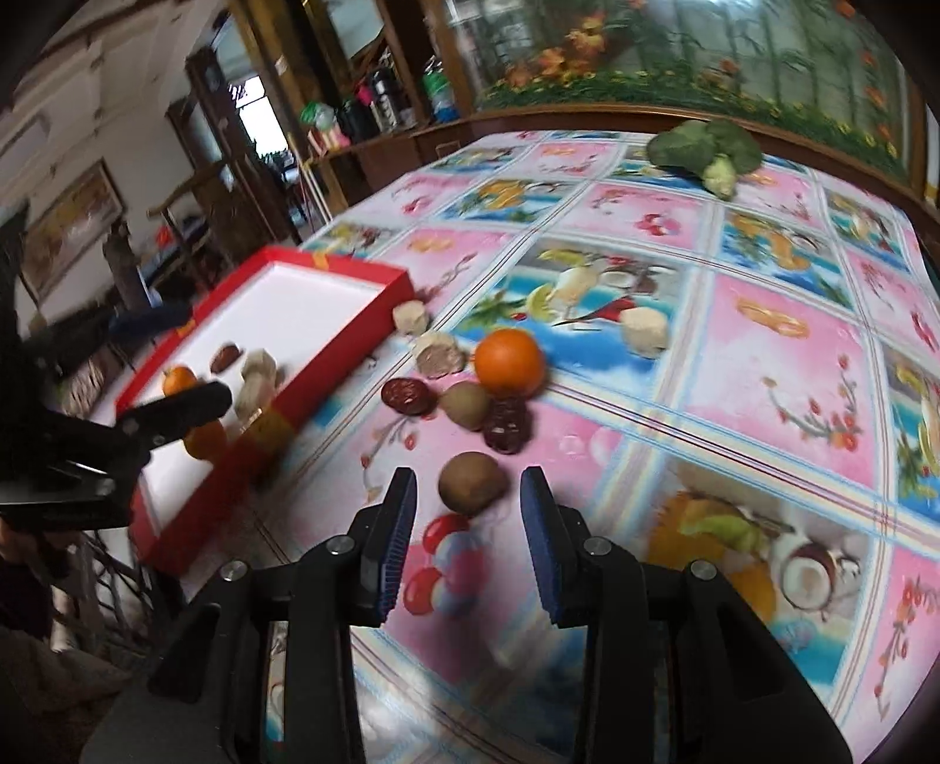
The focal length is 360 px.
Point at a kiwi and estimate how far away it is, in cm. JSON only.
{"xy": [473, 483], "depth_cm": 13.5}
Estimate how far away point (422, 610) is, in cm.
12.1
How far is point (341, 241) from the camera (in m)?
0.387
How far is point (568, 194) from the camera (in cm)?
33.3
